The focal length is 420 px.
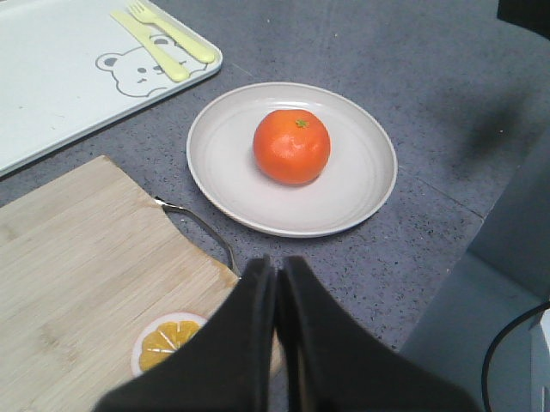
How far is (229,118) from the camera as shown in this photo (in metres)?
0.439

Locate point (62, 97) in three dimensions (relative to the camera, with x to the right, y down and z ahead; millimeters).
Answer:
(-221, -93, 441)

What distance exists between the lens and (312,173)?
38.1 centimetres

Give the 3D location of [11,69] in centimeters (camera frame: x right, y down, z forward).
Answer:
(-28.7, -12.7, 46.1)

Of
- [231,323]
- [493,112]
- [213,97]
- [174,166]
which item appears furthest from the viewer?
[493,112]

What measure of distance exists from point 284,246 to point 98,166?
0.578 feet

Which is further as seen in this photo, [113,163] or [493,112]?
[493,112]

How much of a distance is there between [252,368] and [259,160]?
0.319 metres

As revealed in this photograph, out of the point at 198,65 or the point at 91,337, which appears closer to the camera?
the point at 91,337

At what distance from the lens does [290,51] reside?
1.813 feet

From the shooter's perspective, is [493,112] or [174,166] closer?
[174,166]

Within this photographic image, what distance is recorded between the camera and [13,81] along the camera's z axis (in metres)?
0.449

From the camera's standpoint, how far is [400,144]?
45.8 centimetres

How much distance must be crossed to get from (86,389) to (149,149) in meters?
0.222

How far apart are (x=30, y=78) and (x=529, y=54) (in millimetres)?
648

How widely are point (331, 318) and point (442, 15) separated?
0.690 m

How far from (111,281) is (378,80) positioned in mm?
392

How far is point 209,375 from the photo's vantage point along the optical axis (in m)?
0.064

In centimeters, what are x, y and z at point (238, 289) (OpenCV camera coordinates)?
(-0.9, 2.4, 10.0)

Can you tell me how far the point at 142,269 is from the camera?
1.019ft

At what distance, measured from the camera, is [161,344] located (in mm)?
274

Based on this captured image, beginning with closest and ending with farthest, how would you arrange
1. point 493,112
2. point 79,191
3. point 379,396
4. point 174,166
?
point 379,396
point 79,191
point 174,166
point 493,112

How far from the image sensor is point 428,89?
528 millimetres
